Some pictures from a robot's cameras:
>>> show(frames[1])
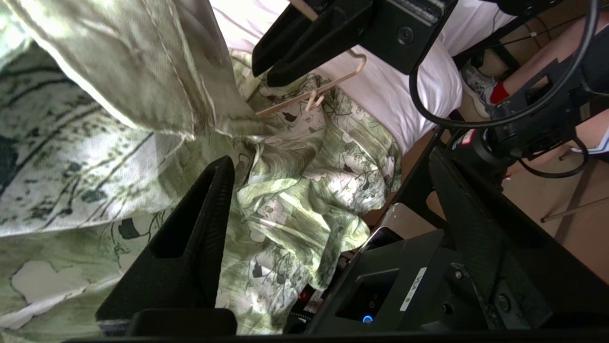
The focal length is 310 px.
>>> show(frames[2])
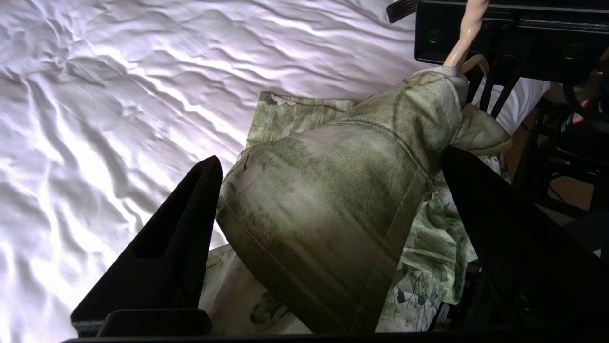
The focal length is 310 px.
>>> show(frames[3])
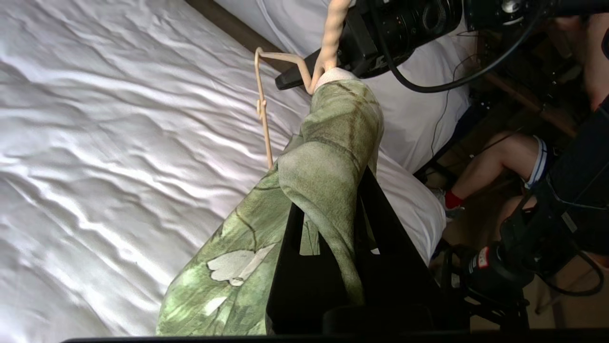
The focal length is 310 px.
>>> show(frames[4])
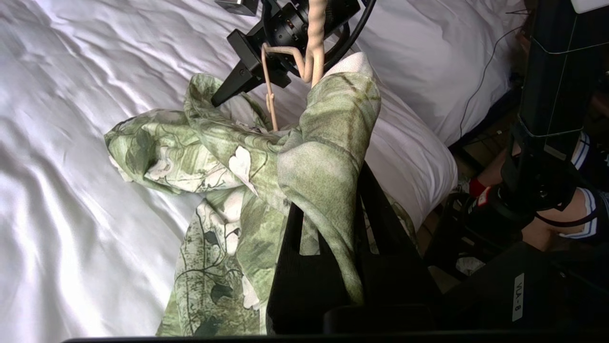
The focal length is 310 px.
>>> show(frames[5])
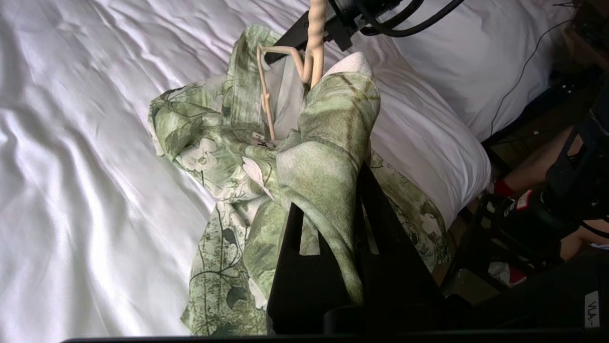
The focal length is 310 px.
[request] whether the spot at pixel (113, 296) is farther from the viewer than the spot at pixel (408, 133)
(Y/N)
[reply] N
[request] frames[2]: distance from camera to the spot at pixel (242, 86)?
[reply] 0.53 m
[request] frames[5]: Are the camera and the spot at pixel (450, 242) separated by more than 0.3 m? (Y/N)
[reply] Y
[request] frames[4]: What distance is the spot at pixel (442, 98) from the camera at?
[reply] 1.16 m
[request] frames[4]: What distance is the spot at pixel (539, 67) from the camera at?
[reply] 0.36 m
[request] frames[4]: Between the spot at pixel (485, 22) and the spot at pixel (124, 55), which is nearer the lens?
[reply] The spot at pixel (124, 55)
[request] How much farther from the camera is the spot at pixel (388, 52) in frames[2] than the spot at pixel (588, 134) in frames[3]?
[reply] 0.17 m
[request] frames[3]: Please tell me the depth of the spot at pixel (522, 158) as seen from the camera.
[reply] 1.21 m
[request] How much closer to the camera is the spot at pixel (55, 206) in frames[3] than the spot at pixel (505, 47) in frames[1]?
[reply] 1.05 m
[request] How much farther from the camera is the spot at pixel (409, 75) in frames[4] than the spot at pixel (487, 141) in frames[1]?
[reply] 0.72 m
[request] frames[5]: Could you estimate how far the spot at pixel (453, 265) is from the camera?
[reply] 0.48 m
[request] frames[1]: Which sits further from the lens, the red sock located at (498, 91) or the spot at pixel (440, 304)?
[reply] The red sock located at (498, 91)
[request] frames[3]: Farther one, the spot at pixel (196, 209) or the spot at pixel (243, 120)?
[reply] The spot at pixel (243, 120)
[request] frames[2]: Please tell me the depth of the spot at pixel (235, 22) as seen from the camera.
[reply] 0.57 m
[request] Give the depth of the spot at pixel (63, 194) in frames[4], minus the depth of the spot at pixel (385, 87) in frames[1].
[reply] -0.22 m
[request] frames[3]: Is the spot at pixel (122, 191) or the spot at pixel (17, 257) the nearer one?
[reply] The spot at pixel (17, 257)
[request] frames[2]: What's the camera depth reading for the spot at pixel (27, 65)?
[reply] 0.51 m
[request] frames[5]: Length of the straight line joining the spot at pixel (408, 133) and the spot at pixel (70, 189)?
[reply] 0.52 m
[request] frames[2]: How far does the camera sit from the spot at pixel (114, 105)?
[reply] 0.49 m
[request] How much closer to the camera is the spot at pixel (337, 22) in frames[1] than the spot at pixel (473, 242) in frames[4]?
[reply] 0.38 m
